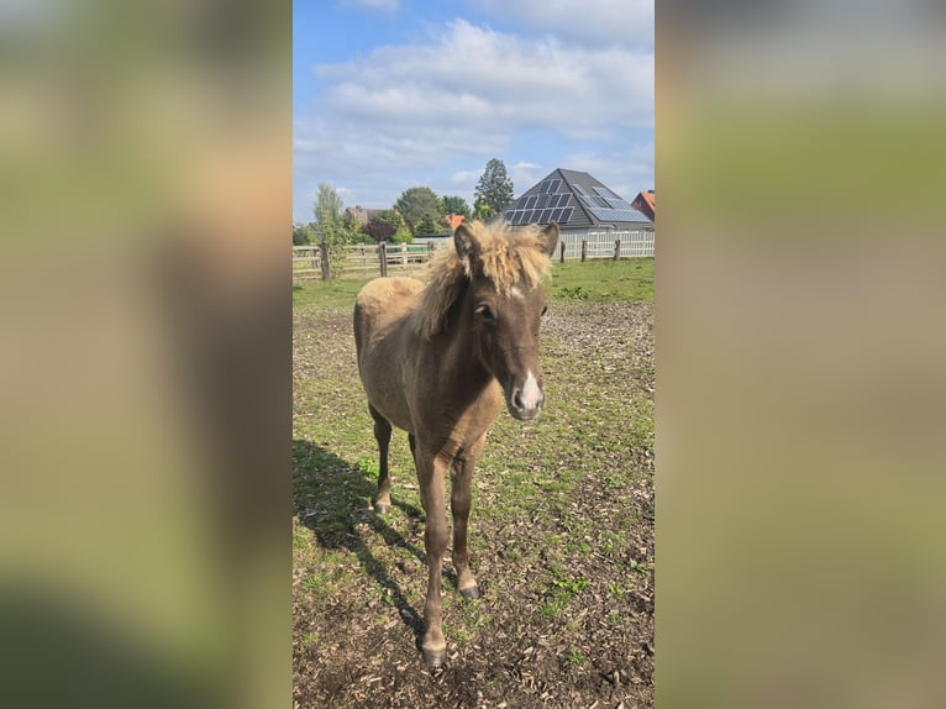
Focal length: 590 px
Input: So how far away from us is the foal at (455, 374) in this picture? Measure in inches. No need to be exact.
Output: Its depth is about 58 in.
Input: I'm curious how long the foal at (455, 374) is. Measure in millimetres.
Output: Maybe 1120 mm.
